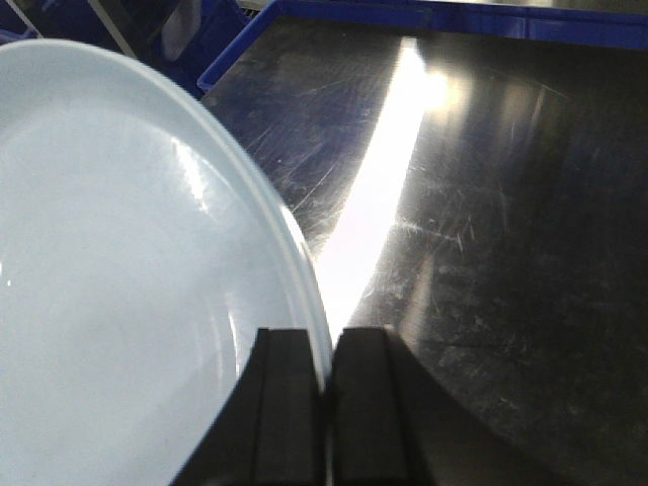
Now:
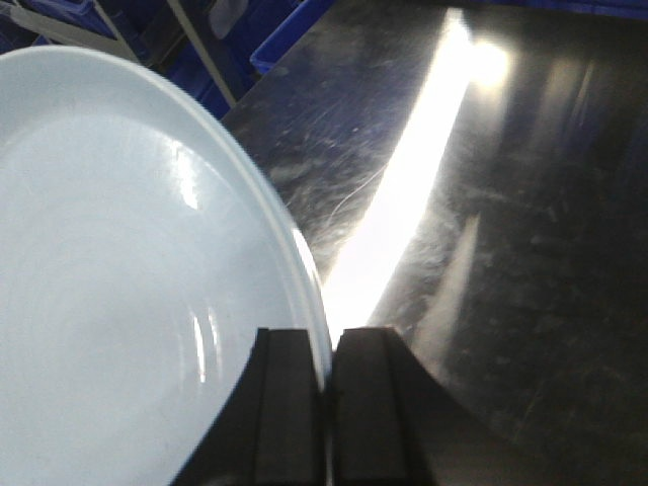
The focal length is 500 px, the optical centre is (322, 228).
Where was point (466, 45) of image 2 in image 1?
[421, 72]
